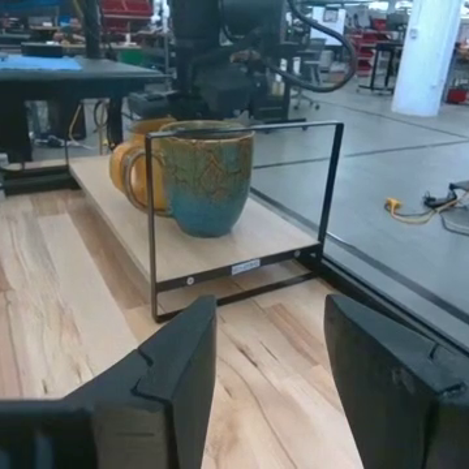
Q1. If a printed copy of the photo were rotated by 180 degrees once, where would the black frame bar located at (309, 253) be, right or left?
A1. left

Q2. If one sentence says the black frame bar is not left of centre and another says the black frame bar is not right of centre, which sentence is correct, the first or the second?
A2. the first

